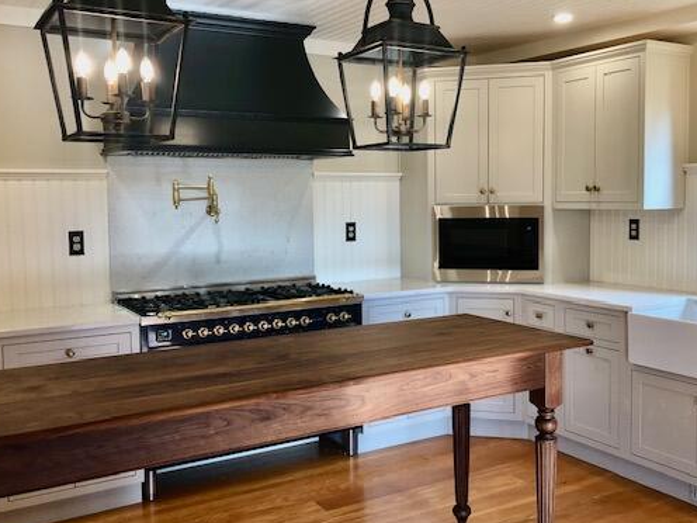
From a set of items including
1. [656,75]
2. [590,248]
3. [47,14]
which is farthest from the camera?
[590,248]

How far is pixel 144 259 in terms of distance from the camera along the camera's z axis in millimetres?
4088

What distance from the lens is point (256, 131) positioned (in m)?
3.83

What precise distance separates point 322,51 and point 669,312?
264cm

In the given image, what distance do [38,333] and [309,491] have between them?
1515mm

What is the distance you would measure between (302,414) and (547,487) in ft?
3.55

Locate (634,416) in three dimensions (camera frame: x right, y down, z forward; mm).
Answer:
(1449, 787, 3543)

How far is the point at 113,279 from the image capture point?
4.01m

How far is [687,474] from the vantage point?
327cm

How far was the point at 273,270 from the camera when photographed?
4.48 metres

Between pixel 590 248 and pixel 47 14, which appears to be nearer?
pixel 47 14

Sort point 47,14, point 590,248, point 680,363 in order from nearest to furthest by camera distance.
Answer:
point 47,14, point 680,363, point 590,248

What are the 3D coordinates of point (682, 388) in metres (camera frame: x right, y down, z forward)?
(1.57, 0.60, 3.27)

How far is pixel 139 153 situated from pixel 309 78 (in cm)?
105

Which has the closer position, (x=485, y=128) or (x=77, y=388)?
(x=77, y=388)

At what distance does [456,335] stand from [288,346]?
25.2 inches

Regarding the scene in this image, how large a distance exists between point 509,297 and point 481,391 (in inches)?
76.7

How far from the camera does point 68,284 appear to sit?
391 centimetres

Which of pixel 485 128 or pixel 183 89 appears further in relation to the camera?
pixel 485 128

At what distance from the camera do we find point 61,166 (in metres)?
3.86

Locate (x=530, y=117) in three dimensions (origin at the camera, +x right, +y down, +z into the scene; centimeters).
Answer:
(114, -90, 438)

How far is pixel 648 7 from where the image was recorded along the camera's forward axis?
3.68 m

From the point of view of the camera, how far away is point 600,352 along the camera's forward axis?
374 centimetres
